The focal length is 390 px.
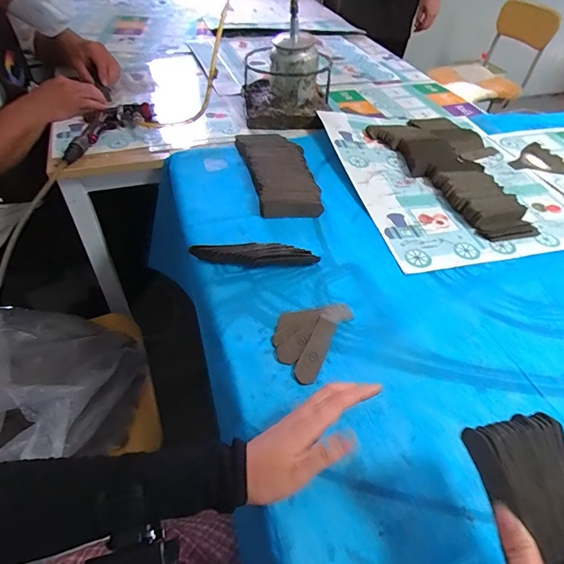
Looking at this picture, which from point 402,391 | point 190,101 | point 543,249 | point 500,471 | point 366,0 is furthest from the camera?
point 366,0

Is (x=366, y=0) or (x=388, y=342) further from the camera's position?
(x=366, y=0)

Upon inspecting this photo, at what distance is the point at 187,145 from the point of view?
78.0cm

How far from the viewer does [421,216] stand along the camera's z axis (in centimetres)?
65.3

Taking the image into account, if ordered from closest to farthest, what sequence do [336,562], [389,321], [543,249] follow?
[336,562], [389,321], [543,249]

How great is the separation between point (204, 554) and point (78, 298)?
0.85m

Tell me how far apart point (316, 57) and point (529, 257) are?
1.832ft

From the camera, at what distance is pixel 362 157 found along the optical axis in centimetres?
74.7

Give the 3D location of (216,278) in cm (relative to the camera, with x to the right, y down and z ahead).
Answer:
(-9.0, -0.5, 53.7)

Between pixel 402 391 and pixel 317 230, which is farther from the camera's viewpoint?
pixel 317 230

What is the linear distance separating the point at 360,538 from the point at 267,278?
316mm

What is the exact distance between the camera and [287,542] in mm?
334

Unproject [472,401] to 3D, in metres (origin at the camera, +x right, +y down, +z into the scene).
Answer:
(0.214, 0.134, 0.436)

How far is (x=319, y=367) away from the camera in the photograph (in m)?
0.45

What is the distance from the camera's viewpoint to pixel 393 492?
36.6 centimetres

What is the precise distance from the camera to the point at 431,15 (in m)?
1.41

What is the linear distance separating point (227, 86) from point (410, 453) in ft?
2.93

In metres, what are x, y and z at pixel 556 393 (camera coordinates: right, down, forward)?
(0.312, 0.127, 0.444)

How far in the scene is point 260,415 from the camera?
41.1 cm

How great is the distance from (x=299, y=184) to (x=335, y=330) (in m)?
0.28

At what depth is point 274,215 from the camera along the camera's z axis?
629 millimetres

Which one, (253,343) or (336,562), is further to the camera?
(253,343)

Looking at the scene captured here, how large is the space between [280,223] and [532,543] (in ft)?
1.58
